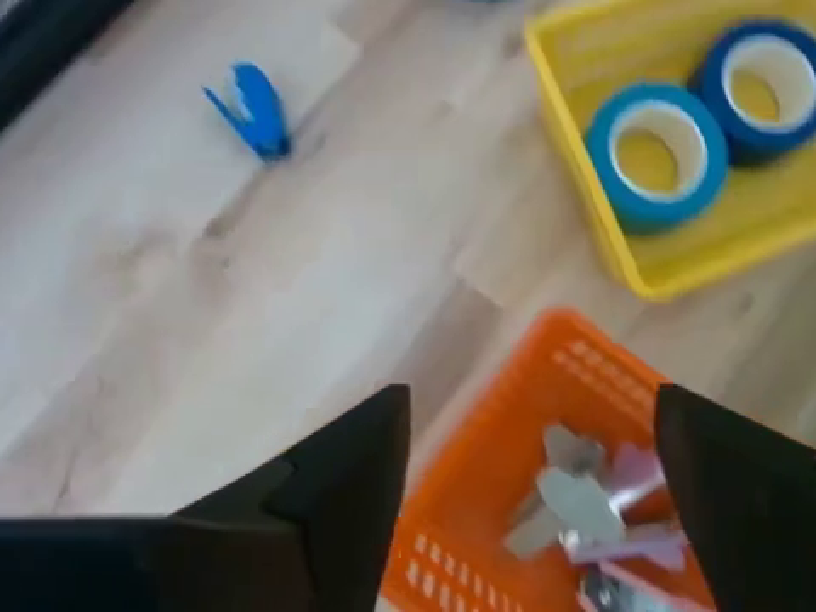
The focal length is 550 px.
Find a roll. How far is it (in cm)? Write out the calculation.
Position in the image: (658, 109)
Edges: (629, 87), (689, 218)
Span in pixels = sqrt((689 - 629)^2 + (218 - 87)^2) = 144 px
Physical span: about 6.1 cm
Distance = focal length * physical span / span in pixels = 550 * 6.1 / 144 = 23.3 cm
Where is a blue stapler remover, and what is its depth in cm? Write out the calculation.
Position in the image: (257, 119)
Edges: (235, 129), (278, 96)
Span in pixels = sqrt((278 - 235)^2 + (129 - 96)^2) = 54 px
Physical span: about 2.3 cm
Distance = focal length * physical span / span in pixels = 550 * 2.3 / 54 = 23.4 cm
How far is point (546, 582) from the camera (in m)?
0.23
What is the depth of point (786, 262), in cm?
25.9
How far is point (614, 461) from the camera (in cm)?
23.7
